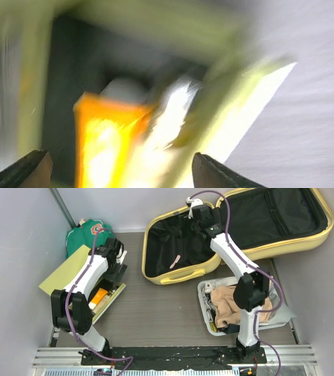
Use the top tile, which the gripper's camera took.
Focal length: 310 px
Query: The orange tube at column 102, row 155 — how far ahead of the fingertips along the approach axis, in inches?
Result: Approximately 1.9 inches
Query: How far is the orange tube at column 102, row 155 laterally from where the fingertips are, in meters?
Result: Left: 0.016 meters
